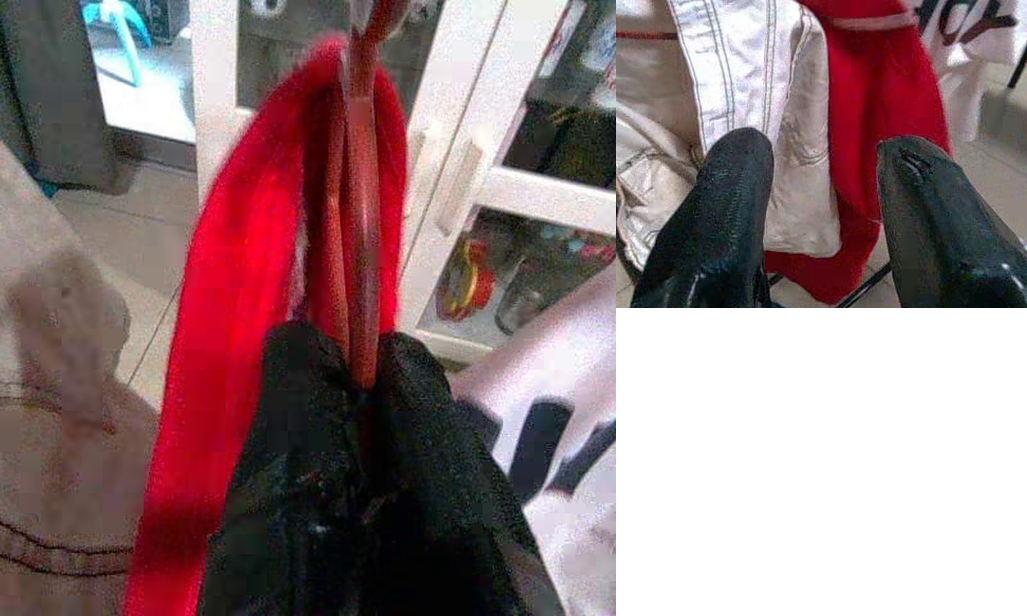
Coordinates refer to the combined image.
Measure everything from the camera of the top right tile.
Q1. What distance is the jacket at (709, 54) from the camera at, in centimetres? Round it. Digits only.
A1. 32

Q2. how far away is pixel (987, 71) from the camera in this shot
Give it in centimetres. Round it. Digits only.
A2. 73

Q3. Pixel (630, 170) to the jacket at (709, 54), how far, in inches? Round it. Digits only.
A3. 7

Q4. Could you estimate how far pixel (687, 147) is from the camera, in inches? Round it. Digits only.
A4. 18

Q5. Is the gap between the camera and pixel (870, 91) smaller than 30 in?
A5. yes

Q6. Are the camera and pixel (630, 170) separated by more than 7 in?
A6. yes

